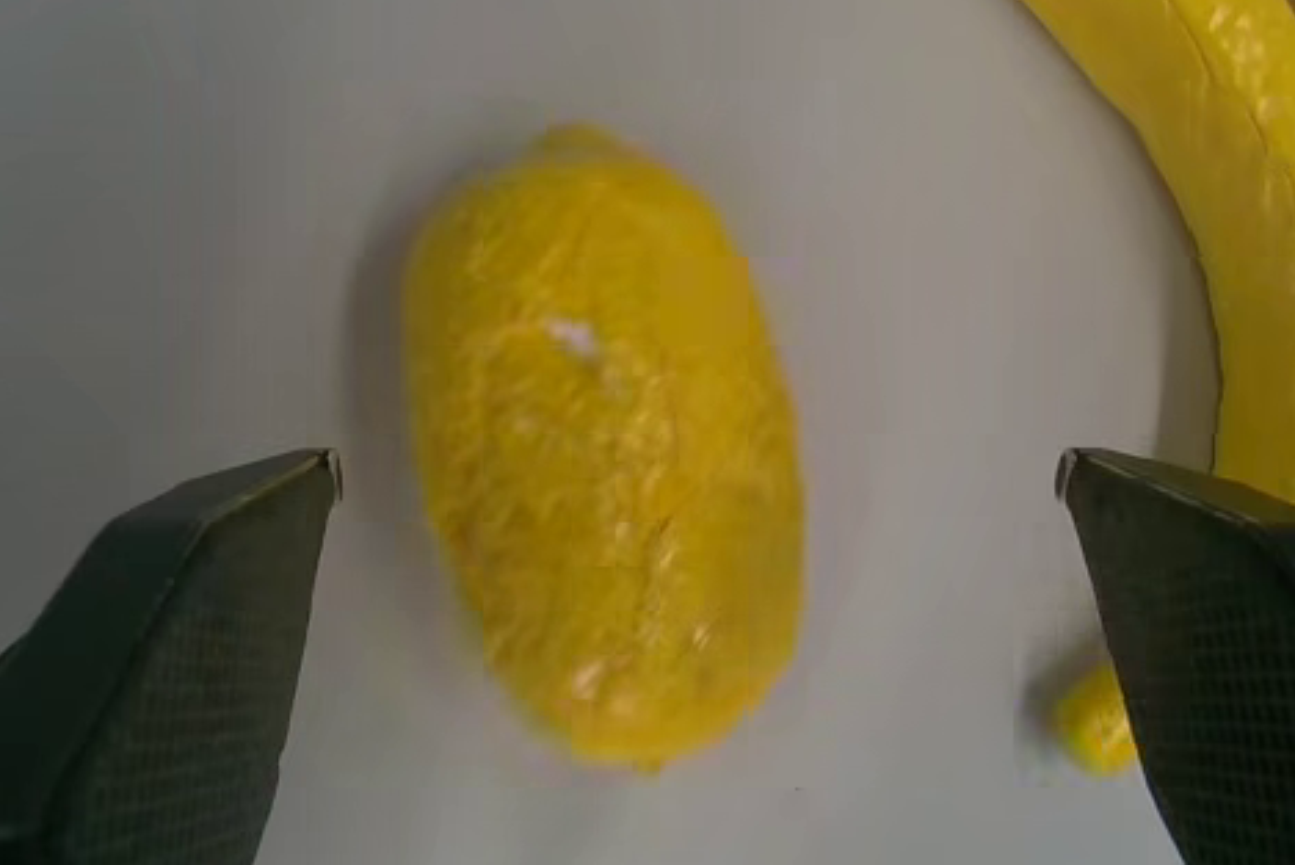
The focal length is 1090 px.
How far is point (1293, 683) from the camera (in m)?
0.067
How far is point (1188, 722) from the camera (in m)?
0.079
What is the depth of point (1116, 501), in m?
0.093
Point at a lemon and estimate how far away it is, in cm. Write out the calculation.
Position in the image: (608, 465)
Edges: (514, 164), (701, 745)
Apparent size = √((701 − 514)² + (745 − 164)²) = 610 px
Actual size ≈ 6.9 cm
Distance from the camera = focal length × actual size / apparent size = 1090 × 6.9 / 610 = 12.3 cm
